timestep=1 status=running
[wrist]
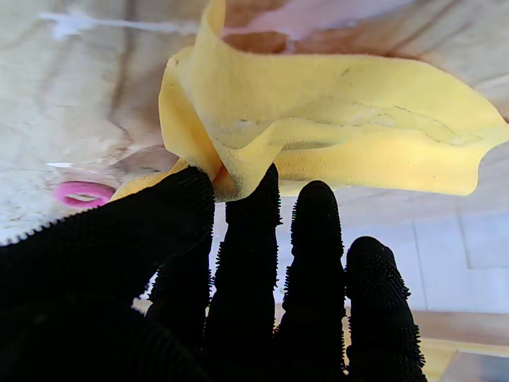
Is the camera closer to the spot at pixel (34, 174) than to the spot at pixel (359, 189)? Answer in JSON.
{"answer": true}
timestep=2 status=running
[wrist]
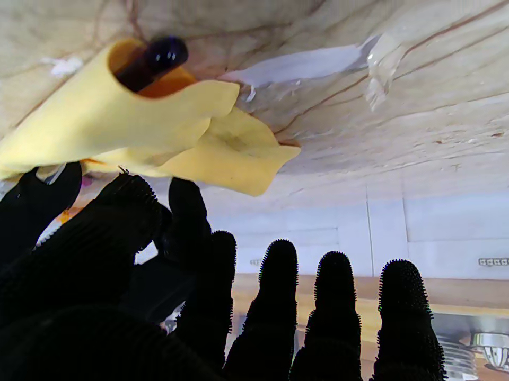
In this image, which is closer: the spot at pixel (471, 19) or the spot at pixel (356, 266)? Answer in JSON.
{"answer": "spot at pixel (471, 19)"}
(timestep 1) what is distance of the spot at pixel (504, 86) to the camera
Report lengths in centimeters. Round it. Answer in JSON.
{"answer_cm": 9}
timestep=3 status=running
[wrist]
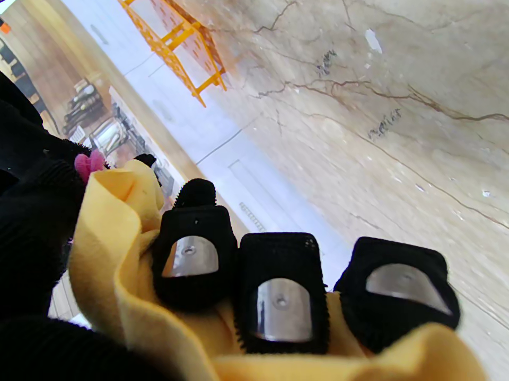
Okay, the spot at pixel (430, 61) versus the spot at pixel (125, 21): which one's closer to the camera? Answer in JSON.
{"answer": "spot at pixel (430, 61)"}
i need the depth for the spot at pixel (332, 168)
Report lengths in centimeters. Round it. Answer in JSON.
{"answer_cm": 32}
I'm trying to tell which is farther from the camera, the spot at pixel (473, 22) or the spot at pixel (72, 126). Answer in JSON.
{"answer": "spot at pixel (72, 126)"}
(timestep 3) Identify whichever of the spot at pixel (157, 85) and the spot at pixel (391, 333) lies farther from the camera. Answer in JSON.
{"answer": "spot at pixel (157, 85)"}
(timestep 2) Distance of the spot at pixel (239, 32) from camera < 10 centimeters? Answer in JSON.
{"answer": true}
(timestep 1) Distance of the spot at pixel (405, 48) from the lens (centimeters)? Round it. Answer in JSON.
{"answer_cm": 8}
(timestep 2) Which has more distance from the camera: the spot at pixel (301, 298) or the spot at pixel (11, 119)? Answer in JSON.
{"answer": "spot at pixel (301, 298)"}
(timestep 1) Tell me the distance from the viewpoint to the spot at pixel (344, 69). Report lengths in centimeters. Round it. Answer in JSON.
{"answer_cm": 8}
